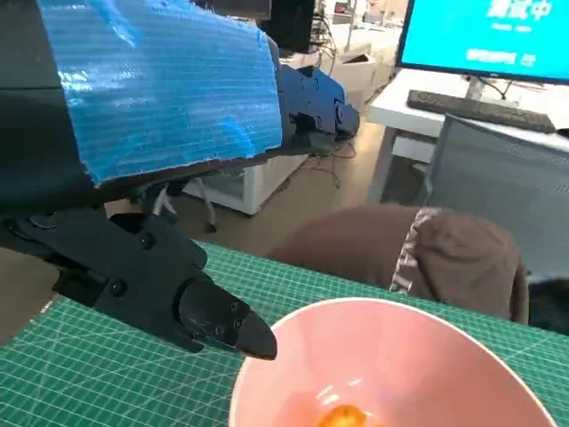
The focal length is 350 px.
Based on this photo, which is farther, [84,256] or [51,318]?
[51,318]

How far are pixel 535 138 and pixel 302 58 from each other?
3.516ft

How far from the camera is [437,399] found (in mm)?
272

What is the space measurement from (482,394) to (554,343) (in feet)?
0.691

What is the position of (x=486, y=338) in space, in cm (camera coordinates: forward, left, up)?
(37.9, -22.3, -13.5)

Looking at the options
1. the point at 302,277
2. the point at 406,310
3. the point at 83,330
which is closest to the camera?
the point at 406,310

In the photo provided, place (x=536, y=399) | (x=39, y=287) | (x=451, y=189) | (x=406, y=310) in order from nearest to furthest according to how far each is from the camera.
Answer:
1. (x=536, y=399)
2. (x=406, y=310)
3. (x=451, y=189)
4. (x=39, y=287)

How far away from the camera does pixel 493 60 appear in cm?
98.4

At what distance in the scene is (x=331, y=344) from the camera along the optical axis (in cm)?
29.0

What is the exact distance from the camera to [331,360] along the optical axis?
0.294 m

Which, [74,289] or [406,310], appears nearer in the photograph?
[74,289]

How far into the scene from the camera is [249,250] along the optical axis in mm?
1550

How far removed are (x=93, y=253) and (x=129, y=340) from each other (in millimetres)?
299

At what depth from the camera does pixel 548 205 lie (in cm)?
80.5

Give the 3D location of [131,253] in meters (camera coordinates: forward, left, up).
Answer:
(0.080, 0.035, -0.009)

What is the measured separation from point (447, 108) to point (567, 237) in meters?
0.468

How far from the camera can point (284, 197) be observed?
200.2 cm

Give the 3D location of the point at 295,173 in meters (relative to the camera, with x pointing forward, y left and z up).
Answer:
(2.282, -0.078, 0.272)

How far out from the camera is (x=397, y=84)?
4.124 feet

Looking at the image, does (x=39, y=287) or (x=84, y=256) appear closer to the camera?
(x=84, y=256)

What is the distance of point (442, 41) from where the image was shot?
99.1cm

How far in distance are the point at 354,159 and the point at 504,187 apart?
1.829 meters

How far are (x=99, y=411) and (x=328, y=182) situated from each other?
2040 millimetres
